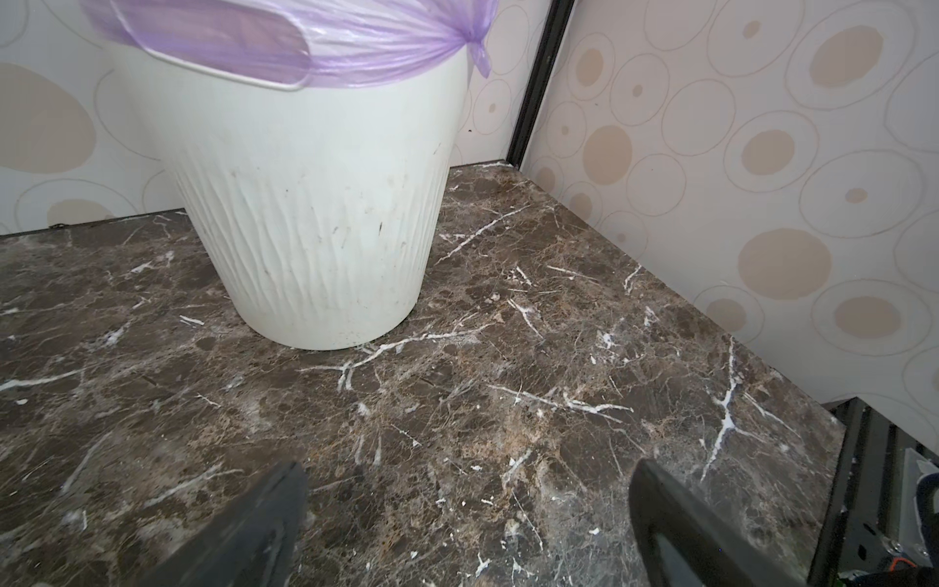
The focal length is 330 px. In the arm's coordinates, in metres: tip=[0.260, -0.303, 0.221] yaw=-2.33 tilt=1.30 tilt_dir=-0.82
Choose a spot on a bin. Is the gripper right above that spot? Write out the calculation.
Bin: pixel (314, 204)
Going straight down, the gripper lands: below the picture
Offset right in the picture ~ -0.095 m
Offset up in the picture ~ 0.167 m
Picture right, in the arm's axes = (cos(yaw), sin(yaw)) = (cos(-2.33), sin(-2.33)) = (-0.688, -0.725)
Picture up, in the arm's axes = (-sin(yaw), cos(yaw)) = (0.725, -0.688)
Move = offset right * picture right + offset up * picture up = -0.095 * (-0.688, -0.725) + 0.167 * (0.725, -0.688) = (0.186, -0.046) m
Target = tip + move = (0.260, -0.303) + (0.186, -0.046) = (0.446, -0.349) m
Length of the move = sqrt(0.186**2 + (-0.046)**2) = 0.192 m
Lined up (within 0.02 m)? 0.192 >= 0.02, so no
